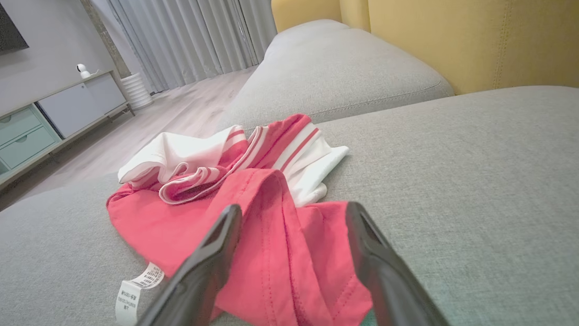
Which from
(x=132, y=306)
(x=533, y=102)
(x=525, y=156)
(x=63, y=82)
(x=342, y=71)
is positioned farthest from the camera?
(x=63, y=82)

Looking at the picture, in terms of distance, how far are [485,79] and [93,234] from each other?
67.1cm

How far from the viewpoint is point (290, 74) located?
0.749m

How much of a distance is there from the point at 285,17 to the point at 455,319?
2885 millimetres

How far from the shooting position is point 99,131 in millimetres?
2668

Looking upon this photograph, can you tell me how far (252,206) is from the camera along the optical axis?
0.591 ft

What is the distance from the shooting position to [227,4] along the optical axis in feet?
10.746

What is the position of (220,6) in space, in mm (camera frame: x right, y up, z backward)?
(-828, 1889, -3292)

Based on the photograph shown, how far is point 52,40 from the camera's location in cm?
244.6

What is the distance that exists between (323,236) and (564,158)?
21.1 centimetres

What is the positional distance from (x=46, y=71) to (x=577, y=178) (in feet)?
10.920

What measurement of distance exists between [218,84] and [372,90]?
279.5 centimetres

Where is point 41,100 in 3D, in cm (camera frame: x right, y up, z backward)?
(-183.1, 46.7, -188.6)

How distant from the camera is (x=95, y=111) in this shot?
7.758 feet

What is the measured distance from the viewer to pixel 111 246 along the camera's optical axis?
0.242 m

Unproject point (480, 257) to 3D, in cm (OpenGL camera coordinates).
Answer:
(11.6, -5.7, -14.8)

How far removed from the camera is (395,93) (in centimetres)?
53.4

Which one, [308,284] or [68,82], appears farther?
[68,82]

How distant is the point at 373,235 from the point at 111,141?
8.664ft

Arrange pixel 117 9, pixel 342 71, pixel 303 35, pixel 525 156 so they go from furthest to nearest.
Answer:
pixel 117 9 → pixel 303 35 → pixel 342 71 → pixel 525 156

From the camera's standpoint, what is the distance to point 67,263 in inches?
9.40

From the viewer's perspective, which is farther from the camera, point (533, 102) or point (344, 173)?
point (533, 102)
